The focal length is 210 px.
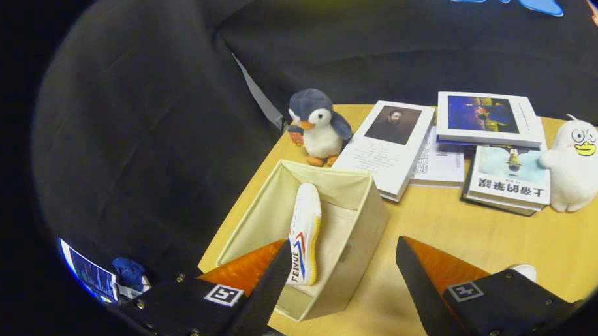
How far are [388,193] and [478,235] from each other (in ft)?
0.685

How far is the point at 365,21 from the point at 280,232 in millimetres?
699

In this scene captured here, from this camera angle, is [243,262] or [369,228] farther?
[369,228]

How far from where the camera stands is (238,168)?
1133 mm

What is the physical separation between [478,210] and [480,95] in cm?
31.8

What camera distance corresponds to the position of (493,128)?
0.288 m

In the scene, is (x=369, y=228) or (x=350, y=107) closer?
(x=369, y=228)

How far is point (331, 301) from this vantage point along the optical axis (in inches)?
10.09

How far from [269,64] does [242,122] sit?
0.377 metres

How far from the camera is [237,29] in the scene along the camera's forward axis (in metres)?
0.766

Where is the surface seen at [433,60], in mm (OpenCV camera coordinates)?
(381, -372, 467)

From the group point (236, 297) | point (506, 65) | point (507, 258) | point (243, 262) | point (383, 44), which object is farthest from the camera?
point (383, 44)

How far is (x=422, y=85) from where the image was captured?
56.9 cm

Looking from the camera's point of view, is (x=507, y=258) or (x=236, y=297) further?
(x=507, y=258)

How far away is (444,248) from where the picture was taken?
0.298 meters

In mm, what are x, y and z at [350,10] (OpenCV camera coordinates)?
(122, -552, 469)

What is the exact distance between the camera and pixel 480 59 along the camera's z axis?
35.7cm

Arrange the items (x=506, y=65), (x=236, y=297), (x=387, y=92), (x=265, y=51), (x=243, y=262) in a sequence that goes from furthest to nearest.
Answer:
(x=265, y=51)
(x=387, y=92)
(x=506, y=65)
(x=243, y=262)
(x=236, y=297)

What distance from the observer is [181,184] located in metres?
0.902

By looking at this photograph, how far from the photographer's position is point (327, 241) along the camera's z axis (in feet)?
1.419

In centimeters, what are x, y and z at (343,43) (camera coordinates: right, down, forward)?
(12.8, -48.3, 59.8)

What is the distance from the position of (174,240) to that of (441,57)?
137.0 centimetres

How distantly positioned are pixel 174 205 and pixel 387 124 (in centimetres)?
96.3
